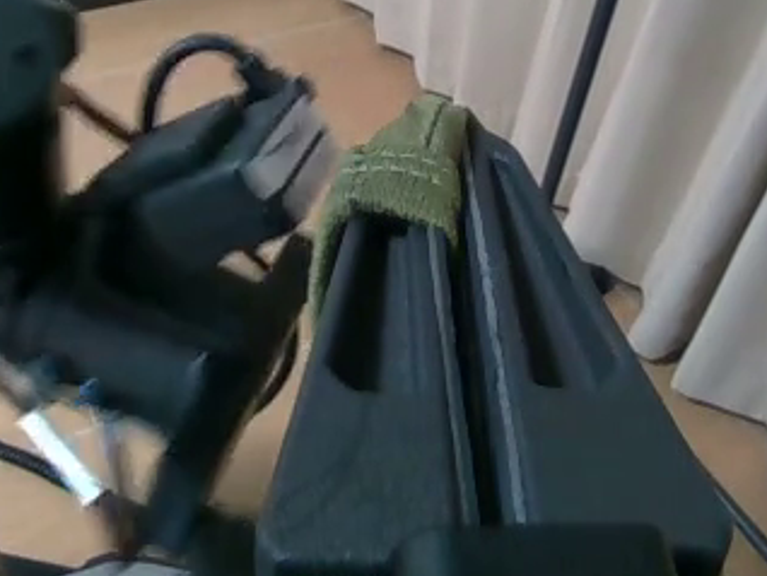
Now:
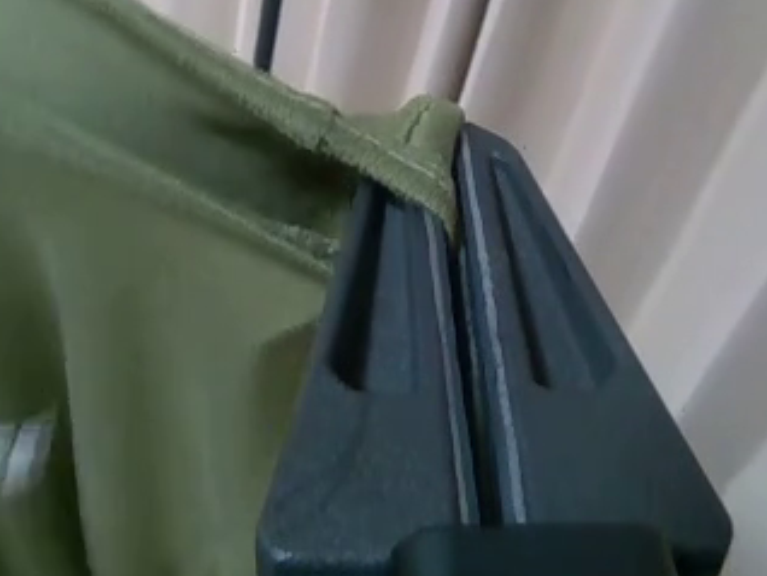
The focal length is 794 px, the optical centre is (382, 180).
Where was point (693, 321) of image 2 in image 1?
out of view
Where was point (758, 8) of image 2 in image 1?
out of view
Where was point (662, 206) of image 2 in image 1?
out of view
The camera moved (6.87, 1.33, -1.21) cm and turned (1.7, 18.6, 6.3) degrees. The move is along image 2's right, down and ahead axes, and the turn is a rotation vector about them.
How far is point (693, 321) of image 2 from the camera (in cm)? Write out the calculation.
In image 1: out of view, so can't triangulate
Estimated depth ≈ 90.5 cm
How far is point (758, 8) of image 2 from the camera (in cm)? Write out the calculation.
In image 1: out of view, so can't triangulate
Estimated depth ≈ 67.8 cm
